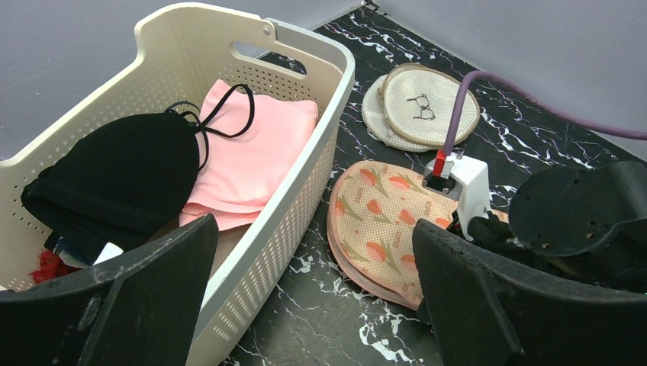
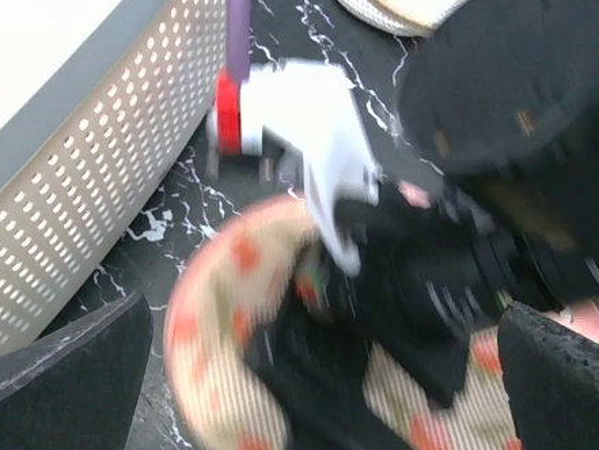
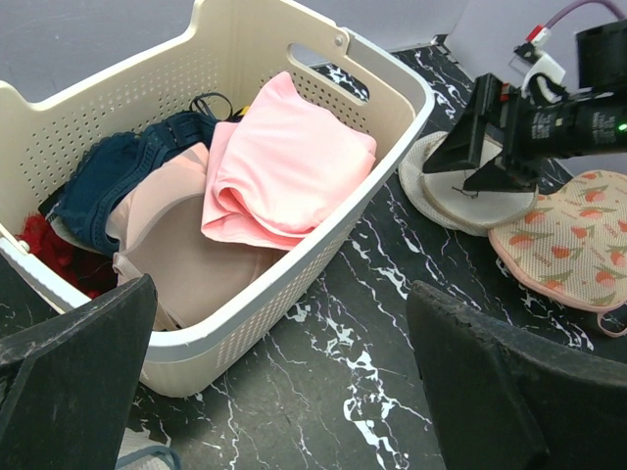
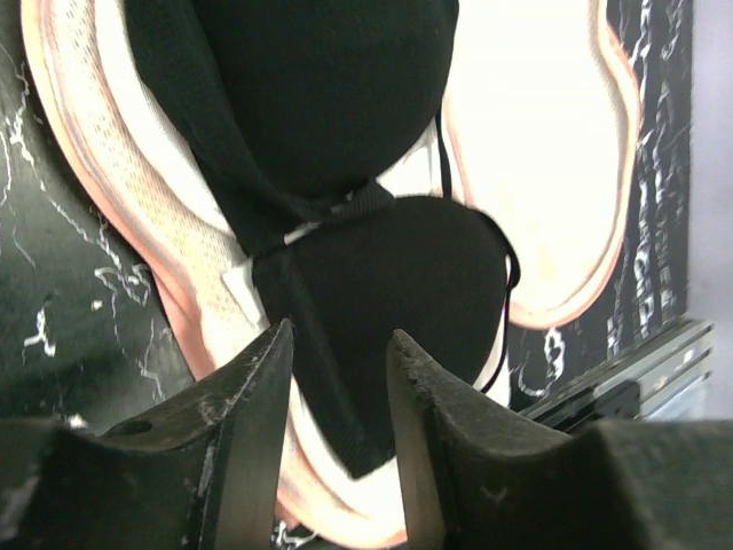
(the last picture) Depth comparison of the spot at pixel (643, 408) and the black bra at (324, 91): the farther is the spot at pixel (643, 408).
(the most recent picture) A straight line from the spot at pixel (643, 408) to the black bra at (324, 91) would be 457 millimeters long.
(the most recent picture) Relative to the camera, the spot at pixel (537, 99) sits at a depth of 337 millimeters.
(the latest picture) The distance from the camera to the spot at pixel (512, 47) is 316 millimeters.
